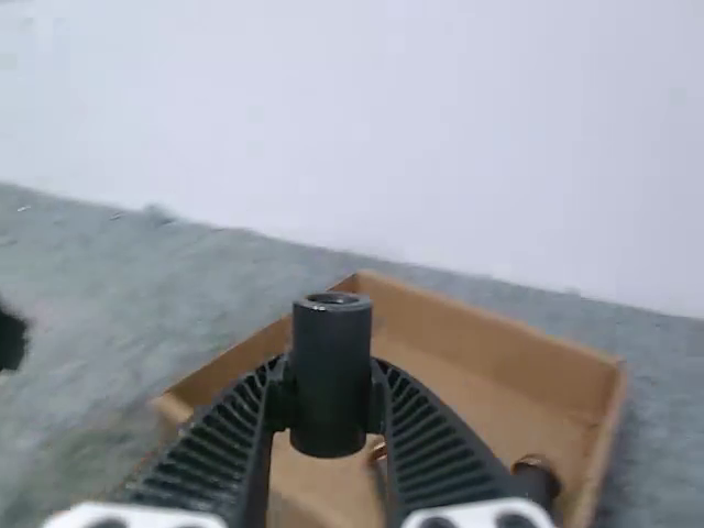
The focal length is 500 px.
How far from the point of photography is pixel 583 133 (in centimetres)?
37.1

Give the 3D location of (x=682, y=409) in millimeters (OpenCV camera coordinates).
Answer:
(198, 88, 295)

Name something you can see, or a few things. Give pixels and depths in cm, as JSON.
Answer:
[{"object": "black sleeve", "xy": [331, 364], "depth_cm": 11.4}]

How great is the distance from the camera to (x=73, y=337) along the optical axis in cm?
35.3

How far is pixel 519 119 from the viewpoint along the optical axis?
383 millimetres

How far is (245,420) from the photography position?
0.098 metres

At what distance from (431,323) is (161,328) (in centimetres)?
19.5

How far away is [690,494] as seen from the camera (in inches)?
9.48

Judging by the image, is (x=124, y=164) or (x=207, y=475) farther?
(x=124, y=164)

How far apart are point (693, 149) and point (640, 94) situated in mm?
54

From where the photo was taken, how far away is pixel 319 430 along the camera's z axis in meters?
0.118

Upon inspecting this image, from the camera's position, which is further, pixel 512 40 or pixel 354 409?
pixel 512 40

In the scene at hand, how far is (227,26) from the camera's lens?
1.454 feet

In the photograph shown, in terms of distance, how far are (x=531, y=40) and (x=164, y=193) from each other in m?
0.403

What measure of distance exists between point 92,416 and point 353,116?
30.3 cm

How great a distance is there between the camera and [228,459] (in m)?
0.086

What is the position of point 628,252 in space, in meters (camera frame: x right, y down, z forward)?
(0.225, -0.007, 0.400)

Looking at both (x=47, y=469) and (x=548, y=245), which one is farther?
(x=548, y=245)
